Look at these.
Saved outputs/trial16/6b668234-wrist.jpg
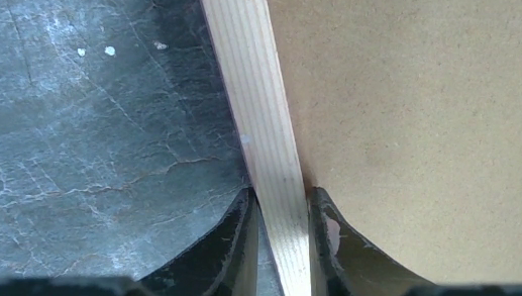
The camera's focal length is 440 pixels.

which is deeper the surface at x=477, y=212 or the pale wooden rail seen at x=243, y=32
The surface at x=477, y=212.
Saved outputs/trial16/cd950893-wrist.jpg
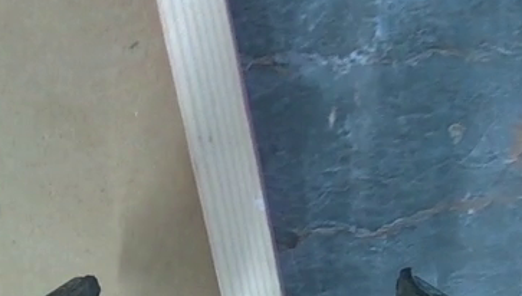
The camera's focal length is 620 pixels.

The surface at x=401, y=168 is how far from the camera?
About 6.6 in.
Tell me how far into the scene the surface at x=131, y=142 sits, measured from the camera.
About 6.5 in.
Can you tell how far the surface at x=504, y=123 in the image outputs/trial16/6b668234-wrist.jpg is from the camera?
About 6.3 in.
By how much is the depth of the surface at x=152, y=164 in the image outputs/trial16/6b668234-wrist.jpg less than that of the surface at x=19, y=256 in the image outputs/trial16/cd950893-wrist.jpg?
1.0 in.
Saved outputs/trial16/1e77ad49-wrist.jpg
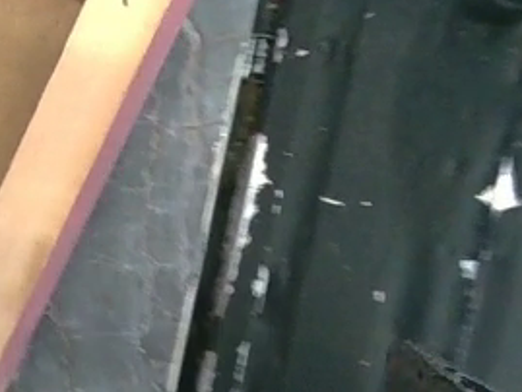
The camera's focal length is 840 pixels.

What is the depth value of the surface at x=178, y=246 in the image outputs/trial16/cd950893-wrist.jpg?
About 6.7 in.
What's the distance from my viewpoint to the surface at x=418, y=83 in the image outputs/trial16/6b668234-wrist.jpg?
About 5.7 in.
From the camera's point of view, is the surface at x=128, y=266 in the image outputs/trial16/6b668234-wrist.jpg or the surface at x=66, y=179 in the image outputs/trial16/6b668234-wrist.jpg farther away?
The surface at x=128, y=266 in the image outputs/trial16/6b668234-wrist.jpg.
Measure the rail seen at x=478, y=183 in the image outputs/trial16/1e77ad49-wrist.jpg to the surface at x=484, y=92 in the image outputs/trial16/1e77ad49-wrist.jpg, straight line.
About 0.9 in.
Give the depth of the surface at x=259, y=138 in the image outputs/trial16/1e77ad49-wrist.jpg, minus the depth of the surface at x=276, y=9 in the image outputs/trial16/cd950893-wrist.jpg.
2.1 in.
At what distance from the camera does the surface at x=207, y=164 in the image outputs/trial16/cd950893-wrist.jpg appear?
About 6.4 in.
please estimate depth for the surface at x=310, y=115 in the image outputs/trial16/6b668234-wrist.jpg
About 5.6 in.
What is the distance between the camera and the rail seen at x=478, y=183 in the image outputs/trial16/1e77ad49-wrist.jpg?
About 8.3 in.
